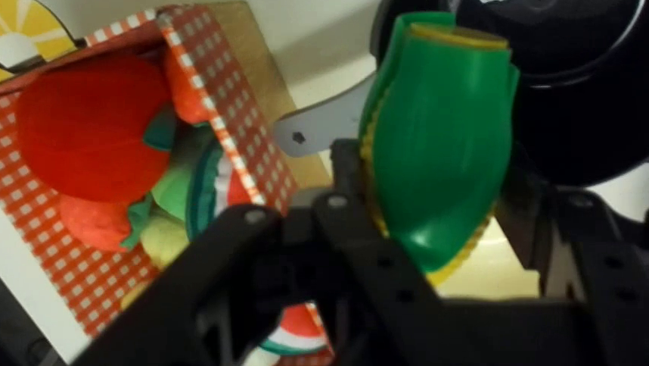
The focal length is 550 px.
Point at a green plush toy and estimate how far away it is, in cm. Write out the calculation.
Position in the image: (445, 132)
Edge pixels: (360, 123), (506, 169)
Apparent span = sqrt((506 - 360)^2 + (169 - 123)^2) = 153 px
Real span ≈ 3.8 cm
Depth = focal length * real span / apparent span = 550 * 3.8 / 153 = 13.7 cm
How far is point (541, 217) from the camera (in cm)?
13.1
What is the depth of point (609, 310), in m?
0.085
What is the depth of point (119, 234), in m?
0.331
